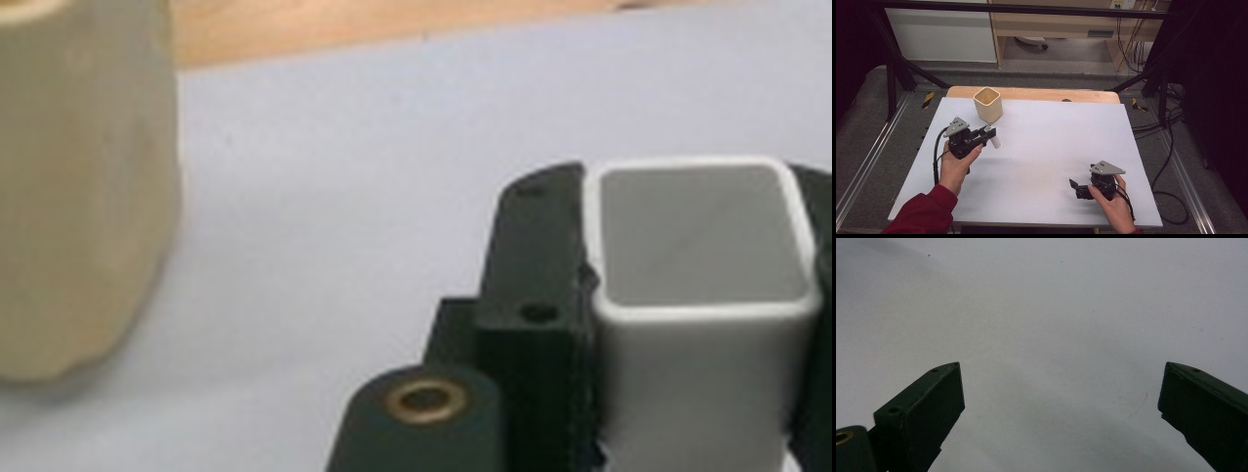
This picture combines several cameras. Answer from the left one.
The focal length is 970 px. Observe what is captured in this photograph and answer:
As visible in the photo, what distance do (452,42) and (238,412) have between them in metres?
0.21

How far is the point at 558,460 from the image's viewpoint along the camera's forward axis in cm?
7.9

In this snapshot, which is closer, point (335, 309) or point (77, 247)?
point (77, 247)

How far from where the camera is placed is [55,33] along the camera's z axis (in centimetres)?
20.0

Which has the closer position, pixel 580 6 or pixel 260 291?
pixel 260 291

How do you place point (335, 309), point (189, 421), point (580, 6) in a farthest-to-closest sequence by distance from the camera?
point (580, 6), point (335, 309), point (189, 421)

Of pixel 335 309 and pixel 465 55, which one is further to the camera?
pixel 465 55

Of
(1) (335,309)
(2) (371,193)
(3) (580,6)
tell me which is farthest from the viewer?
(3) (580,6)

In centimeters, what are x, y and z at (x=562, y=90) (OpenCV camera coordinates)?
(6.2, -6.1, 39.8)

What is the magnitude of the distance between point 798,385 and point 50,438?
0.21m

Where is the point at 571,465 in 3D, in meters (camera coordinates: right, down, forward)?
(0.013, 0.019, 0.079)

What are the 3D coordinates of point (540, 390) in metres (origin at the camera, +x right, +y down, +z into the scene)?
(0.010, 0.012, 0.077)

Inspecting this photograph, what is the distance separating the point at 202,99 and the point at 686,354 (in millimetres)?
306

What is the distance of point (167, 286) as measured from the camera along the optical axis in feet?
0.97

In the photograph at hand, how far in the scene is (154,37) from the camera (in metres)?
0.25

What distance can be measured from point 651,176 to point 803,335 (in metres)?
0.03

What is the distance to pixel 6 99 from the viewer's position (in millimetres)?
203

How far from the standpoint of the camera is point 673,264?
0.11 metres

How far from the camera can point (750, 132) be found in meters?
0.39

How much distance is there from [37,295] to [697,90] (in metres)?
0.28

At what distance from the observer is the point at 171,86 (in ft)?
0.89

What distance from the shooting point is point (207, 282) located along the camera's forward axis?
299mm
